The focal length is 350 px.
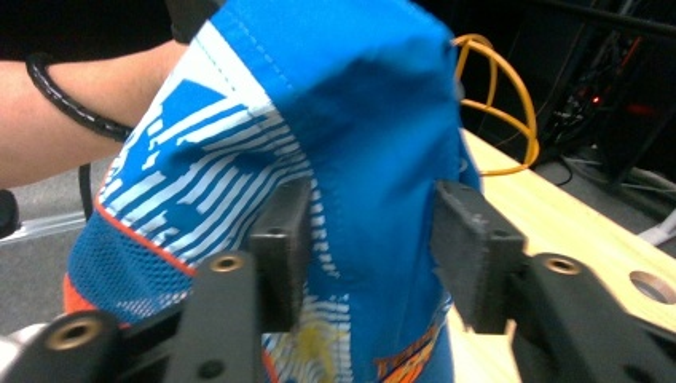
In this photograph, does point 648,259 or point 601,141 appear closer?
point 648,259

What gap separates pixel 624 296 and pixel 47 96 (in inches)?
23.39

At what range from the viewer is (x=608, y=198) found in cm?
165.6

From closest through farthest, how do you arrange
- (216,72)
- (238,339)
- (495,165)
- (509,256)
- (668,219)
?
1. (238,339)
2. (509,256)
3. (216,72)
4. (495,165)
5. (668,219)

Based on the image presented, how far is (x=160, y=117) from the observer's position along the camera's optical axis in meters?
0.098

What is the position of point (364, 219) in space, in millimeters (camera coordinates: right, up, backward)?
(8, -9, -108)

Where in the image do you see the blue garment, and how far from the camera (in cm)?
(343,160), 10.6 cm

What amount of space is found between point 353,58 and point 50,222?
1630mm

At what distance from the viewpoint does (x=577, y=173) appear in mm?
1815

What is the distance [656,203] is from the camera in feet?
5.438

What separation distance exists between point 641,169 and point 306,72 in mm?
2299

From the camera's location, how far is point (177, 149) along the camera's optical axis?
95mm

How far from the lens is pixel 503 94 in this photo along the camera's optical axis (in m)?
1.580

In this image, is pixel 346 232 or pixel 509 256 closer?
pixel 509 256

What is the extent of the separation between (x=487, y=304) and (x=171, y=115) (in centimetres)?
9.4

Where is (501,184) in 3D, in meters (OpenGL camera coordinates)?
(0.275, 0.011, -0.579)

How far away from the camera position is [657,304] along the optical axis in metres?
0.407

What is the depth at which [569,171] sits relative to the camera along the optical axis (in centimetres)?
182.7
